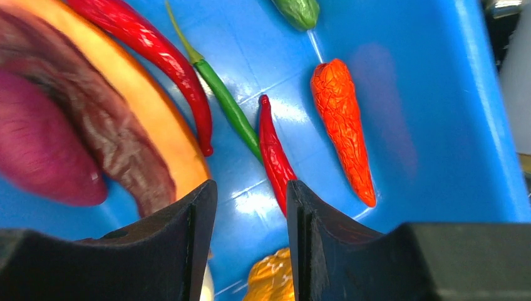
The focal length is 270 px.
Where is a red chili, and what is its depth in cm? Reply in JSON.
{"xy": [279, 170], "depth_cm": 23.0}
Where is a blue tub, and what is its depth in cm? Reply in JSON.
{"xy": [412, 46], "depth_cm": 16.0}
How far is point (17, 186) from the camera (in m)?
0.180
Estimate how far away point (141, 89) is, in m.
0.200
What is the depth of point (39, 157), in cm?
16.4
